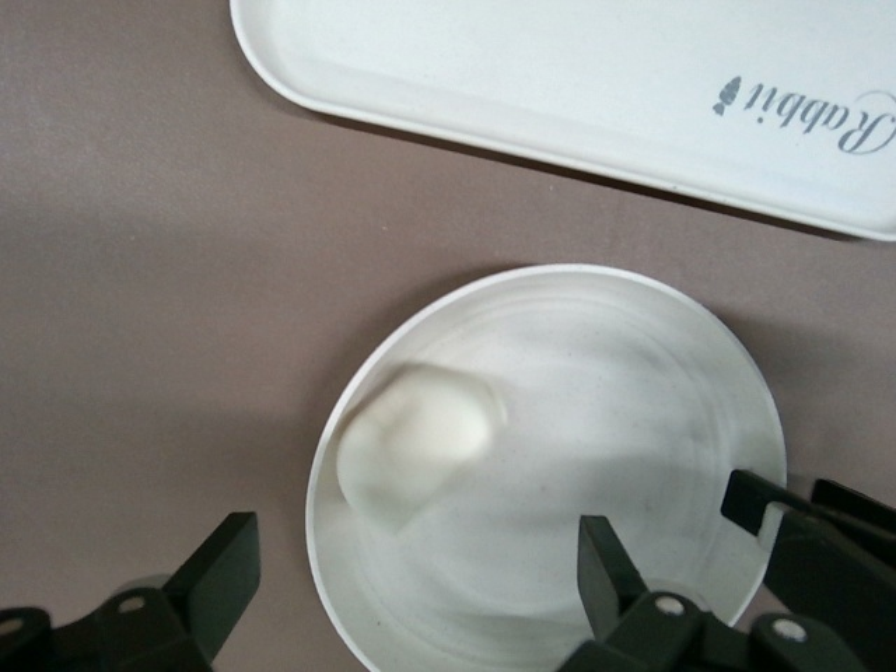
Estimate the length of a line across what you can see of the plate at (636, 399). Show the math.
Actual size ~ 19.2 cm
Edges: (312, 468), (784, 468)
Size in the image = 784 - 312 = 472 px
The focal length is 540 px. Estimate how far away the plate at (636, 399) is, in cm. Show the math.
Depth = focal length * actual size / size in the image = 540 * 19.2 / 472 = 22.0 cm
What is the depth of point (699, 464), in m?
0.241
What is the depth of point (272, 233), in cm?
20.9
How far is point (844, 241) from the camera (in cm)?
24.1
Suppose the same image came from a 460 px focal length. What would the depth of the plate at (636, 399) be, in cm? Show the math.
Depth = focal length * actual size / size in the image = 460 * 19.2 / 472 = 18.7 cm
